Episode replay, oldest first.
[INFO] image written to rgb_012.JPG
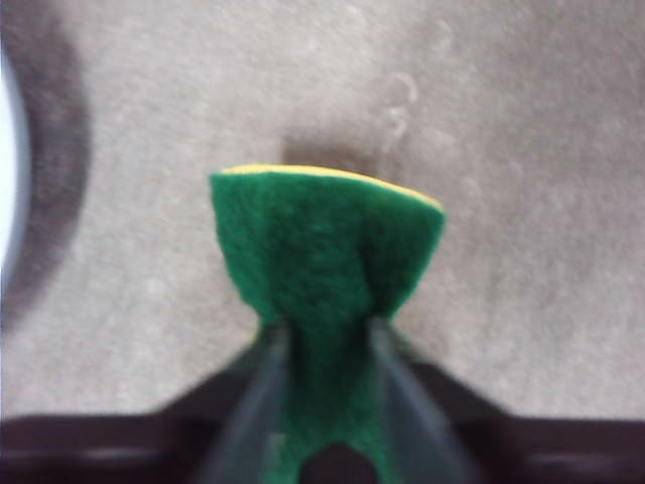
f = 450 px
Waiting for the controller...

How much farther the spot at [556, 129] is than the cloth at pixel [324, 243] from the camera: 33 millimeters.
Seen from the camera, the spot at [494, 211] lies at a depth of 167 millimeters.
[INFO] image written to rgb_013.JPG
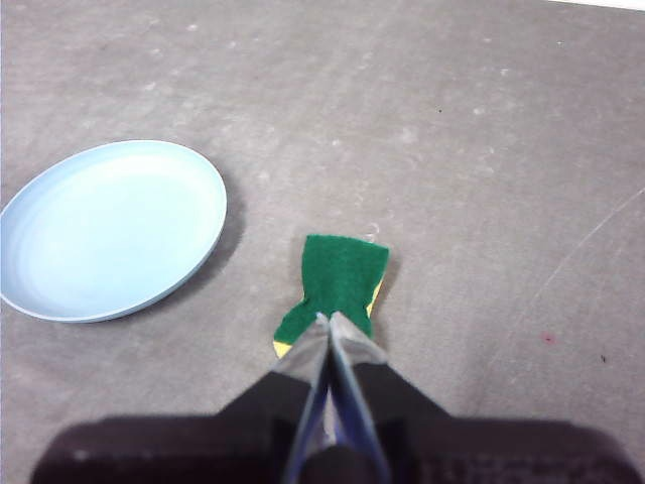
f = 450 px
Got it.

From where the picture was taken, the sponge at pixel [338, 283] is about 333 millimeters away.
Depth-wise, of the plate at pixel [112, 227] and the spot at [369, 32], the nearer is the plate at pixel [112, 227].
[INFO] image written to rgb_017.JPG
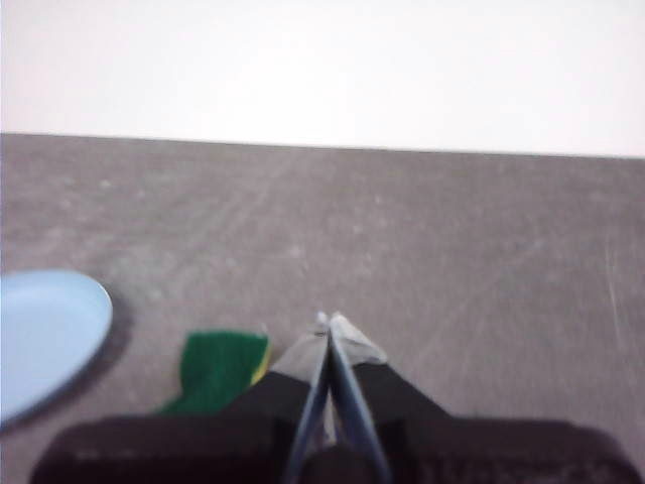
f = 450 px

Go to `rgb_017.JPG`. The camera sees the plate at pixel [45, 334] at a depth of 421 millimeters.
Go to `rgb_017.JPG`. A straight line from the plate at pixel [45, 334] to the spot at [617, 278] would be 559 millimeters long.
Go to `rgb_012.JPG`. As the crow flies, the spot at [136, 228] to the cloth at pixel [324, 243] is 85 millimeters.
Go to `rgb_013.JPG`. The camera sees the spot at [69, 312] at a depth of 355 millimeters.
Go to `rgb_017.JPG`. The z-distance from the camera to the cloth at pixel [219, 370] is 340 millimeters.
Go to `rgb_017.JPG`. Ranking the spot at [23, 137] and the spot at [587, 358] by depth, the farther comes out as the spot at [23, 137].
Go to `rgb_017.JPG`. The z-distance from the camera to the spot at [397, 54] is 712 millimeters.
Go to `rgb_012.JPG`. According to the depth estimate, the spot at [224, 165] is 172 millimeters from the camera.
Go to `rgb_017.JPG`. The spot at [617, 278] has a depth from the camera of 466 millimeters.
